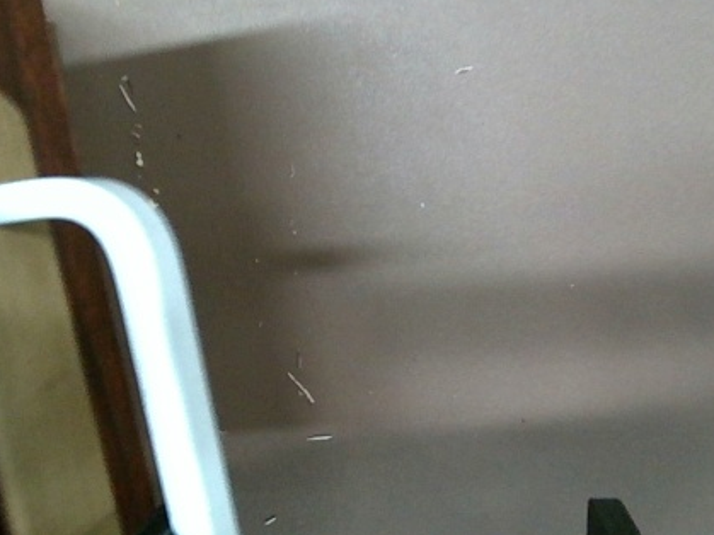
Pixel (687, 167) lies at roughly 9.6 inches from the camera.
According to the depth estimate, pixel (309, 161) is 10.8 inches from the camera.
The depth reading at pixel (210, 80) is 10.9 inches.
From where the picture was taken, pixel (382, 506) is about 11.5 inches away.
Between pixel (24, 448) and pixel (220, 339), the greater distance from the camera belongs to pixel (220, 339).
